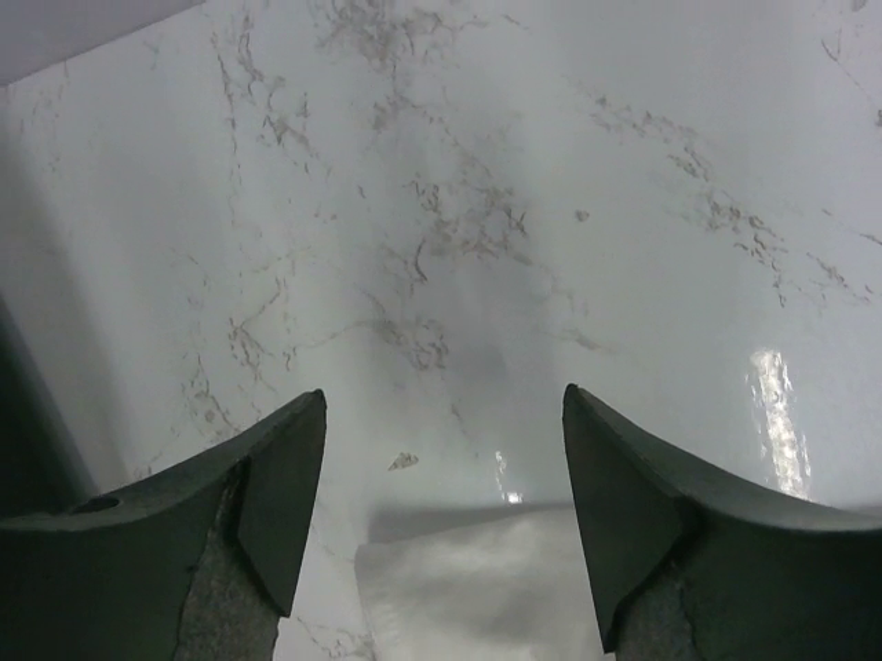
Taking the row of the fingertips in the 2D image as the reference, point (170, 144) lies above it.
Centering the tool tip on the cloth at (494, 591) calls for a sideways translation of 1.8 centimeters to the right.
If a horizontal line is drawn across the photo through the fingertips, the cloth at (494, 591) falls below it.
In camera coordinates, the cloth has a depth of 19.4 centimeters.
